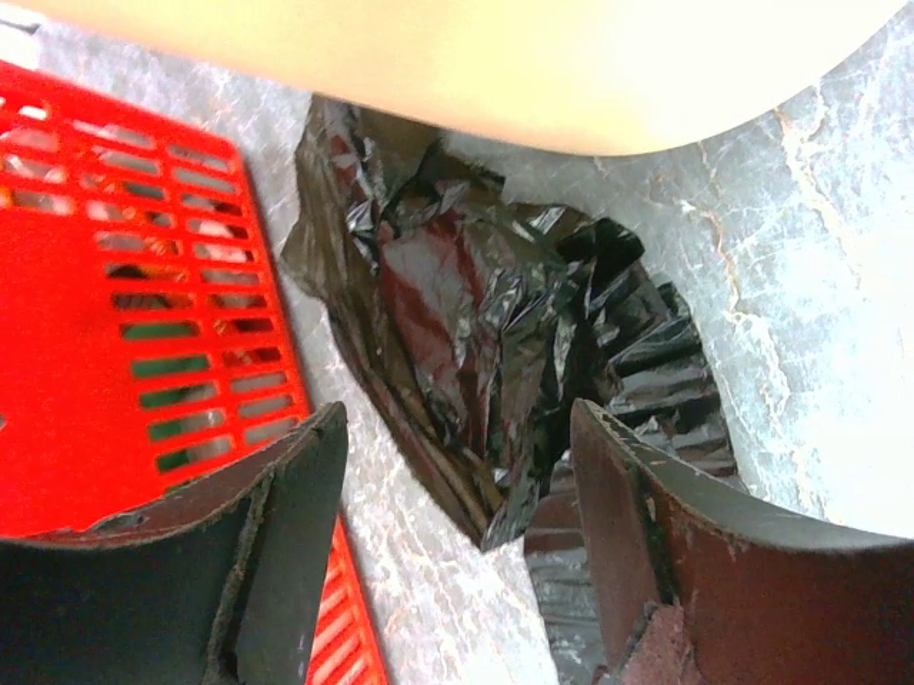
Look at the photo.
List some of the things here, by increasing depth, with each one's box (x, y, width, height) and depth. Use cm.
1. black plastic bag: [283, 97, 394, 452], 20.7 cm
2. black plastic bag: [524, 285, 219, 400], 23.2 cm
3. red plastic basket: [0, 61, 386, 621], 26.3 cm
4. red plastic basket: [306, 519, 82, 166], 31.8 cm

